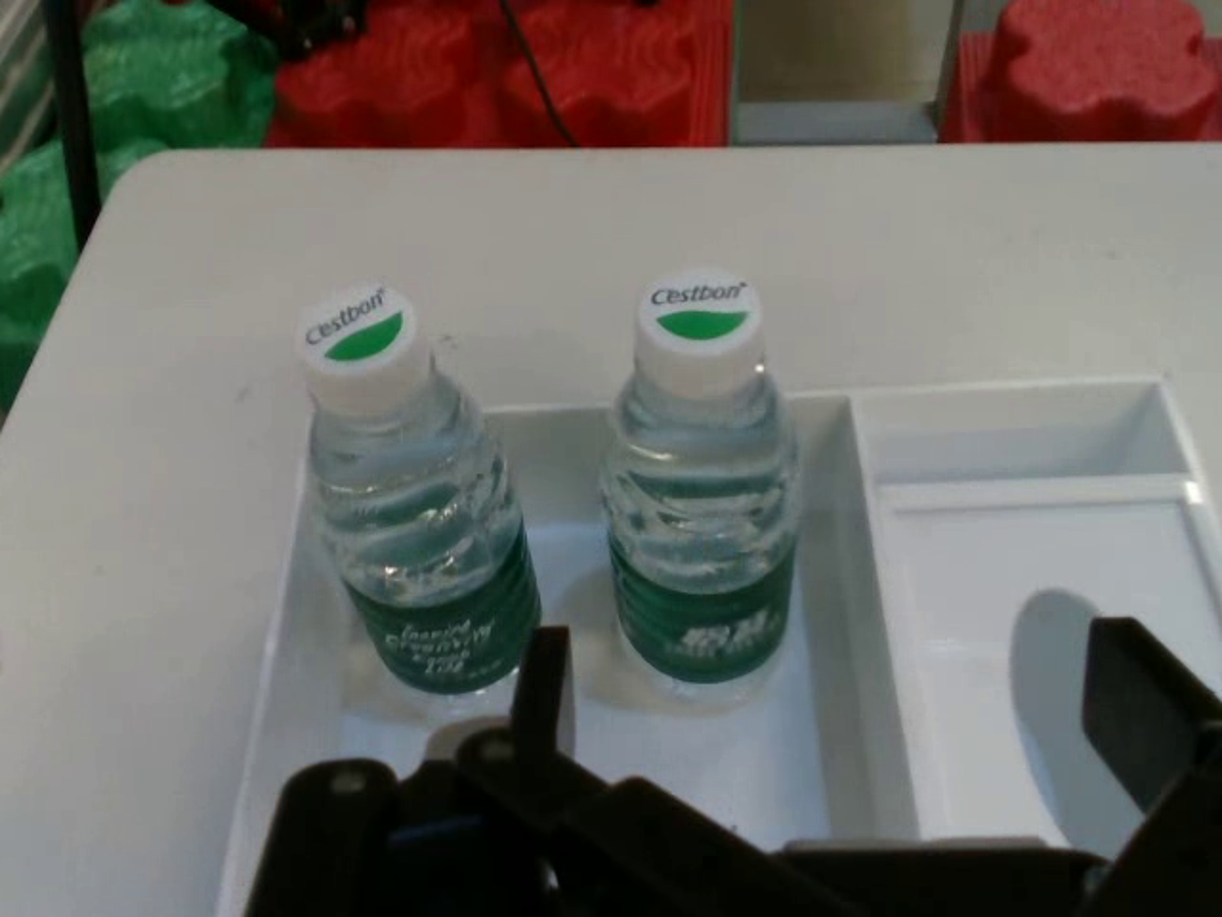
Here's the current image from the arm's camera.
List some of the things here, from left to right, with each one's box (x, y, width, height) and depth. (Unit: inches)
white plastic tray: [218, 380, 1004, 535], 13.7 in
red foam block: [267, 0, 466, 147], 29.2 in
clear plastic water bottle: [296, 287, 244, 408], 12.6 in
clear plastic water bottle: [601, 269, 199, 432], 12.2 in
red foam block: [941, 0, 281, 141], 26.9 in

